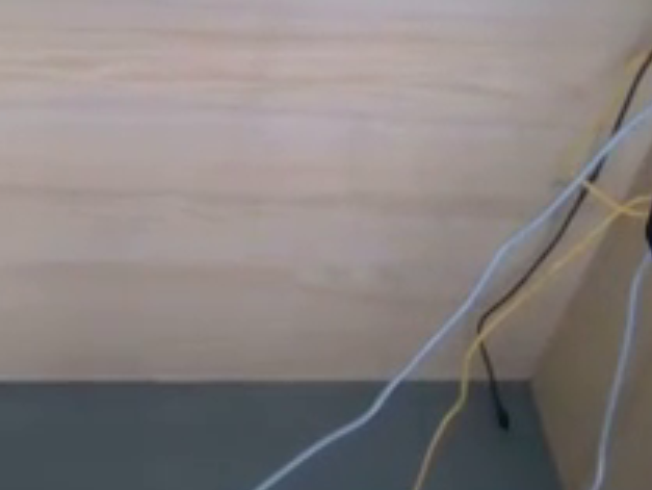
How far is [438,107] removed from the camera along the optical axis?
102.8 cm

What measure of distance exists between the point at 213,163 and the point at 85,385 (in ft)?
1.245

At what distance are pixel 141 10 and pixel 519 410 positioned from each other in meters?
0.732

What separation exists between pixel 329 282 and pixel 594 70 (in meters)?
0.367

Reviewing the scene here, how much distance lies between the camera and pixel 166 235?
109.4cm

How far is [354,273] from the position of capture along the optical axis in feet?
3.898

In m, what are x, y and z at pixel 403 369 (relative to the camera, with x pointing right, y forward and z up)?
(0.092, 1.329, -0.157)

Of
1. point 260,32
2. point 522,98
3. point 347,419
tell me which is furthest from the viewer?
point 347,419

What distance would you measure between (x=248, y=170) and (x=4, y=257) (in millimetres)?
279

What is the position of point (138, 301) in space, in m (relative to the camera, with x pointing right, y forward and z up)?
(-0.215, 1.166, -0.065)

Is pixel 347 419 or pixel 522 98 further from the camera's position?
pixel 347 419

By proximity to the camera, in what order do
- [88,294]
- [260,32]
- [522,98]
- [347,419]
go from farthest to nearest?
[347,419] > [88,294] > [522,98] > [260,32]

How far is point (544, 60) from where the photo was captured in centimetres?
100.7

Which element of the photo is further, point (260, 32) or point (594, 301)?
point (594, 301)

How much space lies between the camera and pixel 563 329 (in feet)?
4.233

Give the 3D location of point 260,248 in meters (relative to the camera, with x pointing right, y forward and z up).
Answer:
(-0.075, 1.132, -0.004)

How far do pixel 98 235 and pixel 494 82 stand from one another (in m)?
0.427

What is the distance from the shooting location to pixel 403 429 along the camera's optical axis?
1.298 m

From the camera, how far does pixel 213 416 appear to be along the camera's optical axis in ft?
4.125

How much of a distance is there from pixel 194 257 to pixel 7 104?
0.935 ft

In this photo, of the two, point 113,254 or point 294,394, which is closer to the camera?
point 113,254

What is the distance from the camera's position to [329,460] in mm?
1249

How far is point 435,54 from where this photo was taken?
98.1cm
